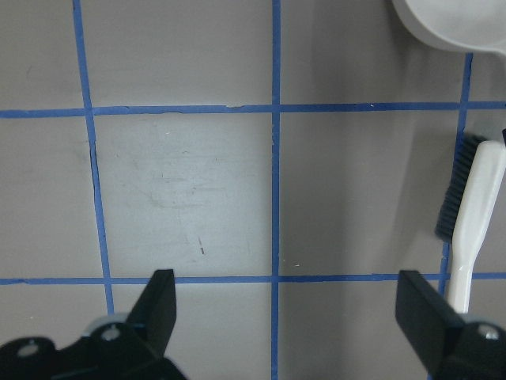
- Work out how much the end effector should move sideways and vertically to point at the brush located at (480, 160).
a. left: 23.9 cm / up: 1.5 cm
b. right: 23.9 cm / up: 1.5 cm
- b
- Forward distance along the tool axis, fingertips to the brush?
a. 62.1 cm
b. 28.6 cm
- b
